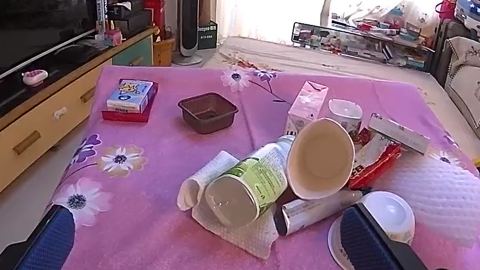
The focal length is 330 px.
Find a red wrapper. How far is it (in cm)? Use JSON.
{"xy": [377, 162], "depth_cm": 29.5}
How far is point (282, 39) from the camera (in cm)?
281.7
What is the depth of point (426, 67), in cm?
224.8
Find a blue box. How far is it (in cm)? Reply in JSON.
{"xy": [131, 99], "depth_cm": 47.3}
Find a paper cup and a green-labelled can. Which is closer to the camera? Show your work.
Paper cup: at (319, 160), depth ≈ 30.3 cm
Green-labelled can: at (248, 184), depth ≈ 27.2 cm
Depths: 27.2 < 30.3
Closer: green-labelled can
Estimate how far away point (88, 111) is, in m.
1.672
